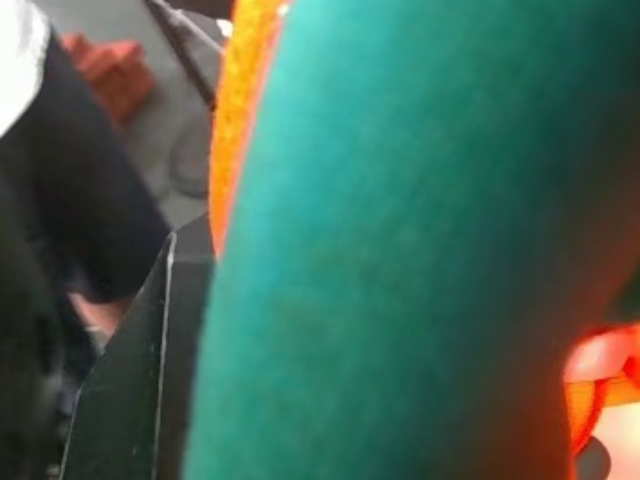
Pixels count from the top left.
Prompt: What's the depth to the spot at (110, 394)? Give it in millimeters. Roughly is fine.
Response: 65 millimetres

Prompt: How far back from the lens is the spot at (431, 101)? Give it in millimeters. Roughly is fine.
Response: 46 millimetres

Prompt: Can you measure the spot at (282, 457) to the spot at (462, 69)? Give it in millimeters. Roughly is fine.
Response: 29 millimetres

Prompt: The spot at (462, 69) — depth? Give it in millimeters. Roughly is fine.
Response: 45 millimetres

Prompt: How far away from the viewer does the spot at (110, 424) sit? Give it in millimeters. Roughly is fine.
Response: 63 millimetres

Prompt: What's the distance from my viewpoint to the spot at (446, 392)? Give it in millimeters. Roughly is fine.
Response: 52 millimetres

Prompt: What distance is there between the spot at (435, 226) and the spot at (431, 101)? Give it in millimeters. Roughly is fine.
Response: 8 millimetres

